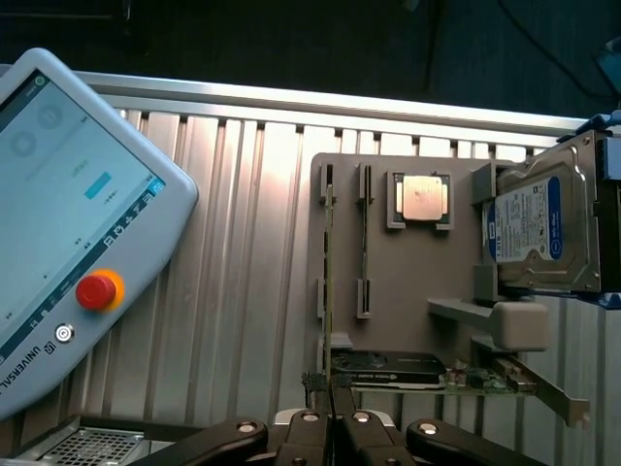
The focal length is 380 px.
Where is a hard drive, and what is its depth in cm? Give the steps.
Pixel: (550, 222)
Endpoints: (551, 149), (551, 290)
Apparent size = 290 − 149 = 141 px
Actual size ≈ 10.1 cm
Distance from the camera = focal length × actual size / apparent size = 380 × 10.1 / 141 = 27.2 cm
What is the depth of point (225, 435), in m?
0.09
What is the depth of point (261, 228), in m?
0.38
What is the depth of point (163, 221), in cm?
34.0
